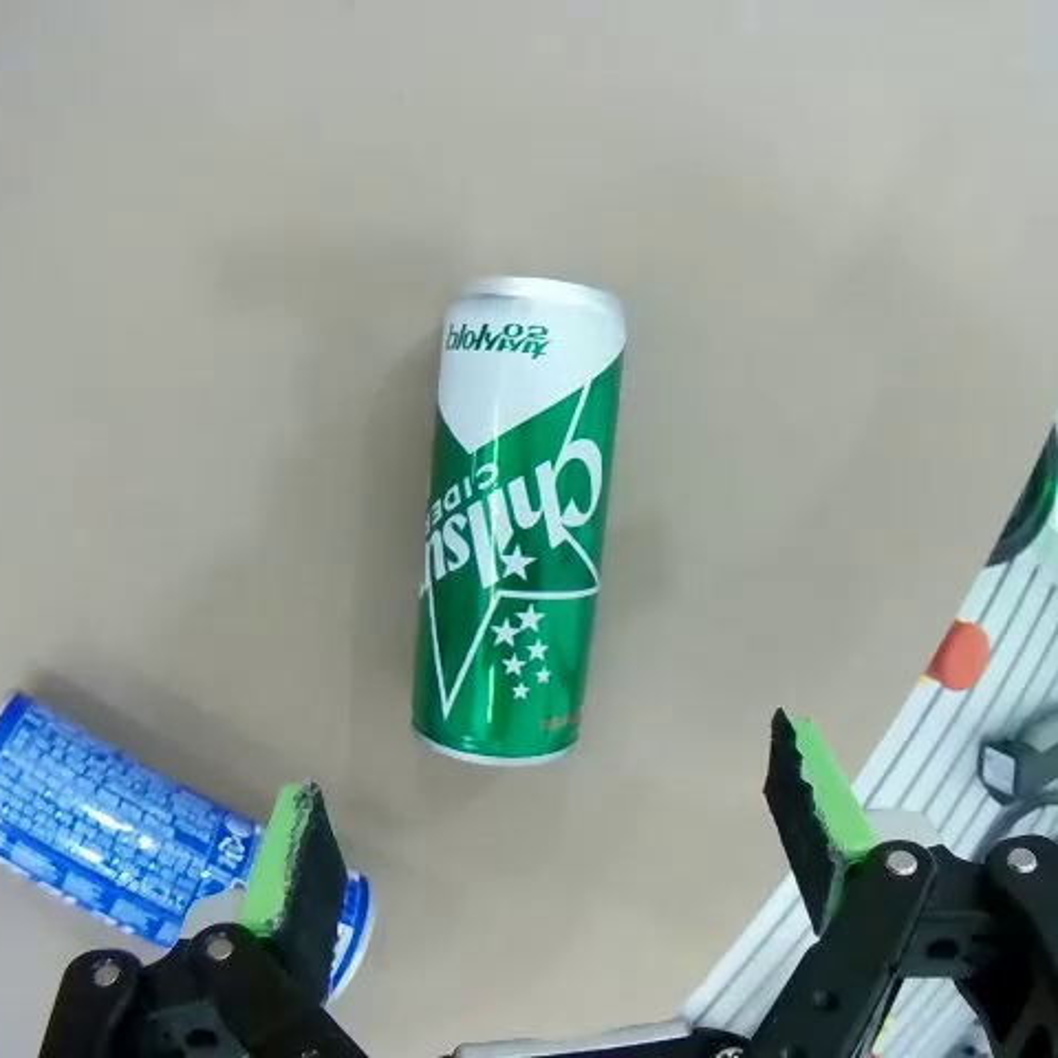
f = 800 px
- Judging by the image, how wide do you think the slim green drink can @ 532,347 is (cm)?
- I'd put it at 4.8 cm.
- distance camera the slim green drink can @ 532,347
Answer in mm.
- About 204 mm.
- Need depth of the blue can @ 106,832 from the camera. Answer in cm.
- It's about 20.1 cm away.
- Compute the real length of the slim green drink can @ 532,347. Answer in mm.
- Around 133 mm, longest side.
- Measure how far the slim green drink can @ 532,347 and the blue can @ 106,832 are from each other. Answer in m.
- Around 0.181 m.
